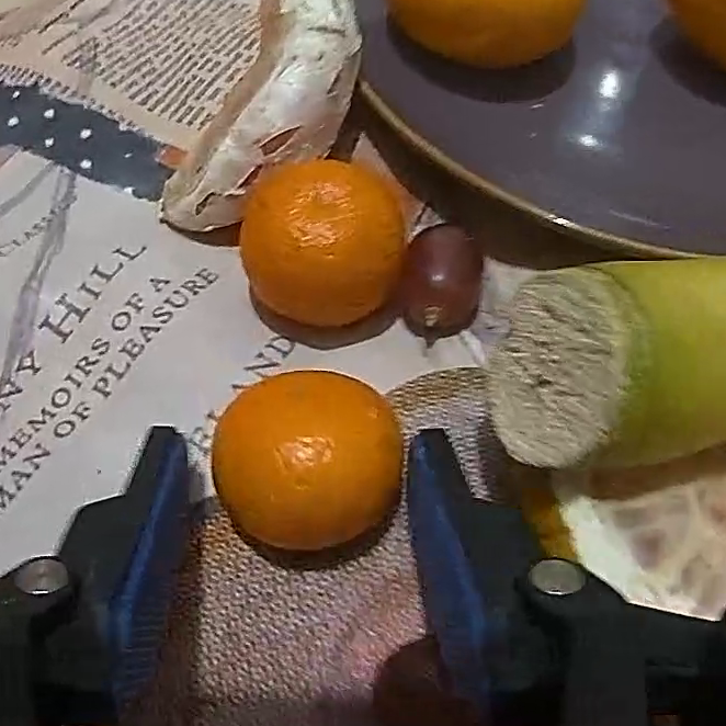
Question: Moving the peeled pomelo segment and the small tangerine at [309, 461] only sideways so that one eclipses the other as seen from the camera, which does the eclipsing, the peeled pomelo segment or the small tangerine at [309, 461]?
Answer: The small tangerine

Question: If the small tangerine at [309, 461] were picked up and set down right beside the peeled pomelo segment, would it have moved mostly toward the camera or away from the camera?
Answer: Away from the camera

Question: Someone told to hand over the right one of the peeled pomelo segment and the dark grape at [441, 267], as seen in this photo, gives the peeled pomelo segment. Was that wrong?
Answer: Yes

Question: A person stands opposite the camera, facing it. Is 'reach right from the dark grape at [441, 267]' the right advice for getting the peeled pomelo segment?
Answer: Yes

